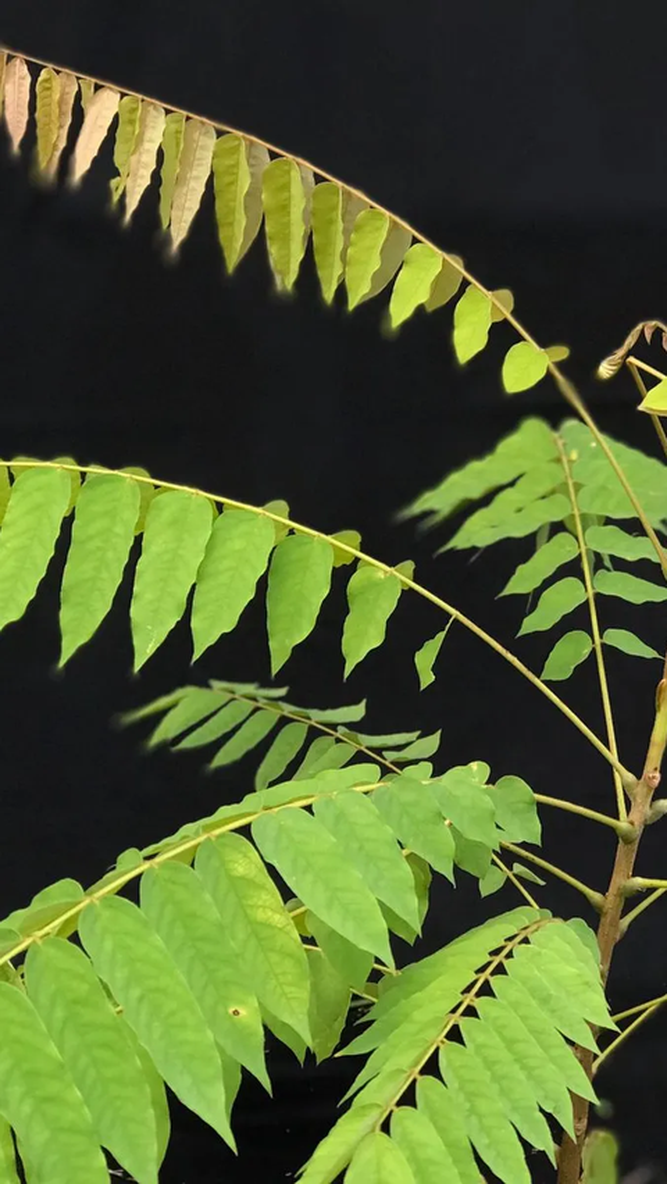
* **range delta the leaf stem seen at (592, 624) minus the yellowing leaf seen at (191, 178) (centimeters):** 10.0
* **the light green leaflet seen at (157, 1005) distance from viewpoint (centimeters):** 43.7
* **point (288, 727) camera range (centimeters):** 68.5
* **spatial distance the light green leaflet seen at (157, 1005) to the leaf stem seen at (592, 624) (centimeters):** 29.0
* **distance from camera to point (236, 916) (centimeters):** 46.6
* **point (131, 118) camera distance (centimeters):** 55.5
